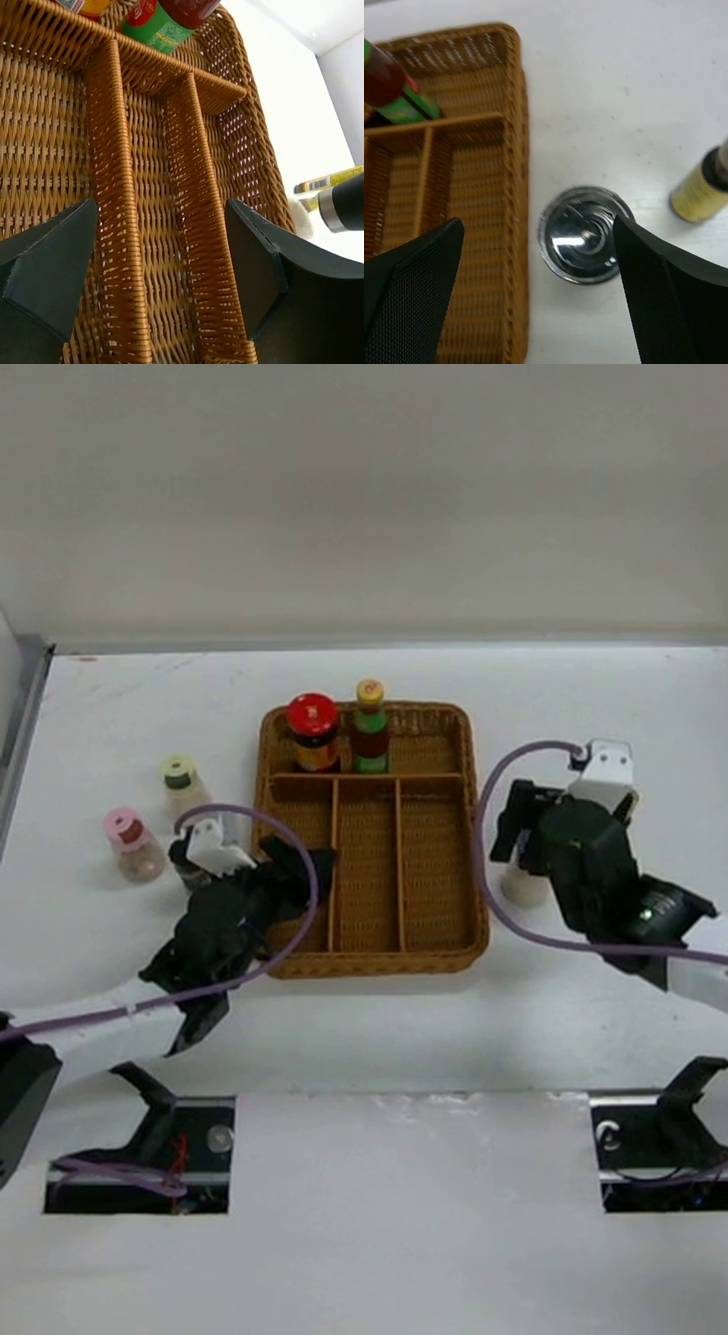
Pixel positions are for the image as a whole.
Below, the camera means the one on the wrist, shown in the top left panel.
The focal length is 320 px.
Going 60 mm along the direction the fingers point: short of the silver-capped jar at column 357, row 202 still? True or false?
True.
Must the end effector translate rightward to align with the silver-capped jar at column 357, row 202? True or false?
True.
